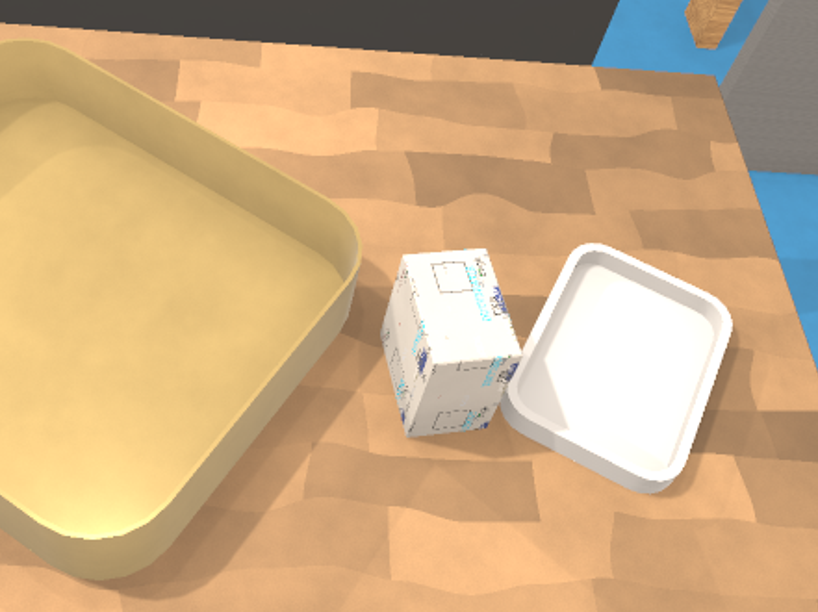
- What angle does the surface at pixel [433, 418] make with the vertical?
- Approx. 0 deg
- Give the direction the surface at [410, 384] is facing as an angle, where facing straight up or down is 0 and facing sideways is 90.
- Approx. 90 deg
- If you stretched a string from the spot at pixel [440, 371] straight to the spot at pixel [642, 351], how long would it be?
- Approx. 17.1 centimetres
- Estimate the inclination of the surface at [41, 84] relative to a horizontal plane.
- Approx. 90 deg
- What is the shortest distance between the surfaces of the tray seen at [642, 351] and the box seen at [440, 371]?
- Approx. 1.2 centimetres
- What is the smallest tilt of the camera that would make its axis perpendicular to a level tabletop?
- Approx. 36 deg
